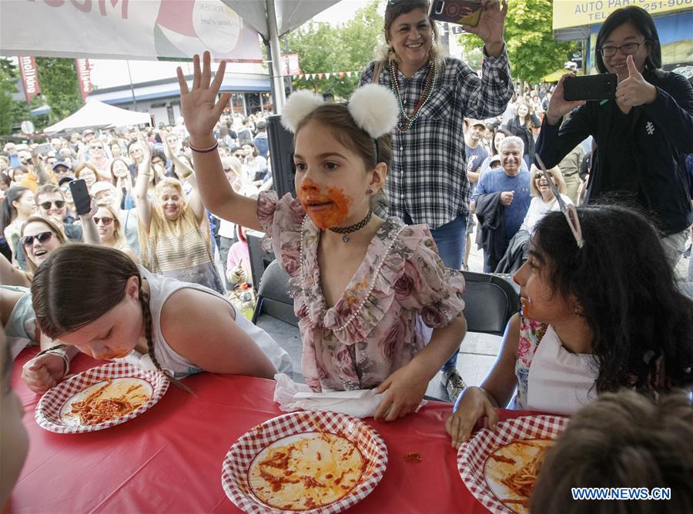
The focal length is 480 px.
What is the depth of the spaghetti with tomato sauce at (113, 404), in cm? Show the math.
Endpoints: (64, 415), (151, 386)
Actual span: about 27.4 cm
Span in the image = sqrt((151 - 64)^2 + (415 - 386)^2) = 92 px
Depth = focal length * actual span / span in the image = 480 * 27.4 / 92 = 143.0 cm
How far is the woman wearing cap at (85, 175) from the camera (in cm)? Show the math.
Endpoints: (78, 165), (97, 182)
Actual span: about 30.6 cm
Span in the image = sqrt((97 - 78)^2 + (182 - 165)^2) = 25 px
Depth = focal length * actual span / span in the image = 480 * 30.6 / 25 = 587.5 cm
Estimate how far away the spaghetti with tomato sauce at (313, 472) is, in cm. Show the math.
Endpoints: (247, 484), (364, 459)
Actual span: about 26.1 cm
Span in the image = sqrt((364 - 247)^2 + (484 - 459)^2) = 120 px
Depth = focal length * actual span / span in the image = 480 * 26.1 / 120 = 104.4 cm
